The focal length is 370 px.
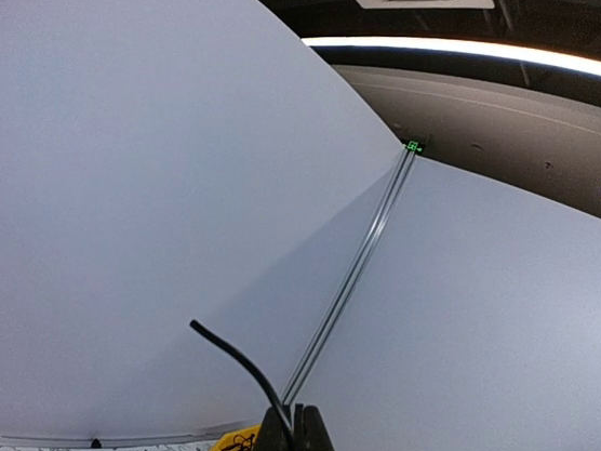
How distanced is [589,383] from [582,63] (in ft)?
5.667

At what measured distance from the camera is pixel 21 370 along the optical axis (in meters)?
0.489

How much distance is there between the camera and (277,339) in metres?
0.927

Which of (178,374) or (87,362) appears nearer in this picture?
(87,362)

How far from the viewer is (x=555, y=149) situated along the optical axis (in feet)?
7.965

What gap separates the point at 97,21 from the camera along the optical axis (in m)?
0.419

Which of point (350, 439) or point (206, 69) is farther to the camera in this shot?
point (350, 439)

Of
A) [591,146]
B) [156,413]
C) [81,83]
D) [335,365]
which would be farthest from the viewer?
[591,146]

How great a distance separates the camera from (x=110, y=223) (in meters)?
0.545

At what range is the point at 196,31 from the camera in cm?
52.6

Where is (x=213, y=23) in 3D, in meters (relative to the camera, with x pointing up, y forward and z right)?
(0.336, 0.538, -0.142)

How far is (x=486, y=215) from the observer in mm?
851

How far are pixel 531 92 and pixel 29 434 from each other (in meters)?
3.060

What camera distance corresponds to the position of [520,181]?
319.6cm

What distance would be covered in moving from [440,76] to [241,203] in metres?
2.550

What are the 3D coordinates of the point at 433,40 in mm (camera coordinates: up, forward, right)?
(1194, 2077, 866)

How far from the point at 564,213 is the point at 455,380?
47.6cm

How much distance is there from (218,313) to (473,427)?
0.650 meters

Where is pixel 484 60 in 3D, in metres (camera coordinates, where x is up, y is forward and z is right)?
(1.284, 2.426, 1.432)

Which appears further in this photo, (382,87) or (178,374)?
(382,87)

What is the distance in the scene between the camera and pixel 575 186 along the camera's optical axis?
263.1 cm

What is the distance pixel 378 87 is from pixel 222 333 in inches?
117.88

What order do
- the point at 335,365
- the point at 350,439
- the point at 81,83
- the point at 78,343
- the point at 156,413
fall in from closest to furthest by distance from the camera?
the point at 81,83 < the point at 78,343 < the point at 156,413 < the point at 350,439 < the point at 335,365
